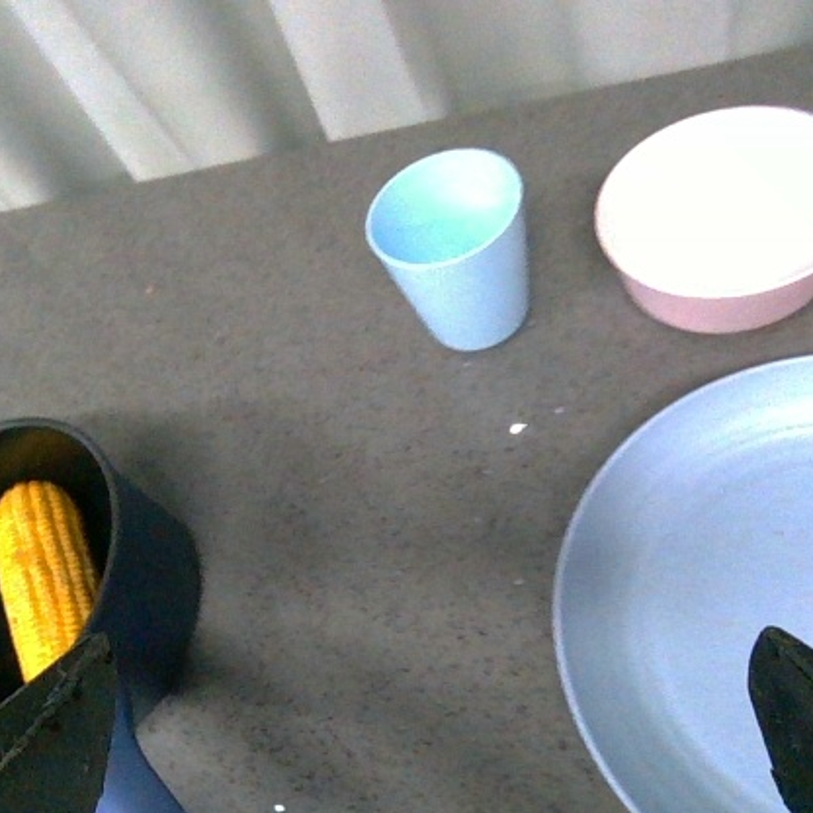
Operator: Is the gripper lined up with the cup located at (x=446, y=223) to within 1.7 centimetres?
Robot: No.
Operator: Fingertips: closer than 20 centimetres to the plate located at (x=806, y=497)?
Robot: No.
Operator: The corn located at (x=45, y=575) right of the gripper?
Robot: No.
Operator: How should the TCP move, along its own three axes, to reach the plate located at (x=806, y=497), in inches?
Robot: It's 7 inches right, 4 inches down and 8 inches forward.
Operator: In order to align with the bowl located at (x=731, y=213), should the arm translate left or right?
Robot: Should be right.
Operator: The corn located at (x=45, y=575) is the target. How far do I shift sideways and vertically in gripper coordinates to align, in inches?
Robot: The sideways and vertical offset from the gripper's axis to the corn located at (x=45, y=575) is 7 inches left and 7 inches down.
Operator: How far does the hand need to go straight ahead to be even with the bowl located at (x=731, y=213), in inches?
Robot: Something like 13 inches.
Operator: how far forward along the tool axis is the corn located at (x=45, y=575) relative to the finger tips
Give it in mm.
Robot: 242 millimetres more.
